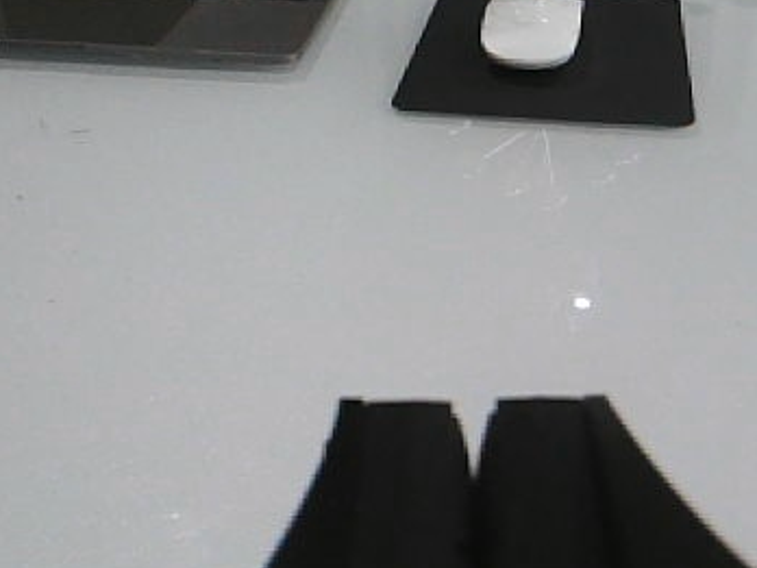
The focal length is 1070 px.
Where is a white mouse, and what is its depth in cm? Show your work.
Position in the image: (529, 25)
Edges: (484, 22), (576, 35)
Size in the image = sqrt((576 - 484)^2 + (35 - 22)^2) = 93 px
Actual size: about 5.6 cm
Distance from the camera = focal length * actual size / size in the image = 1070 * 5.6 / 93 = 64.4 cm
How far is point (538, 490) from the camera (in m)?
0.10
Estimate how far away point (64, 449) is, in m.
0.36
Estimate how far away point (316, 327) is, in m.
0.41
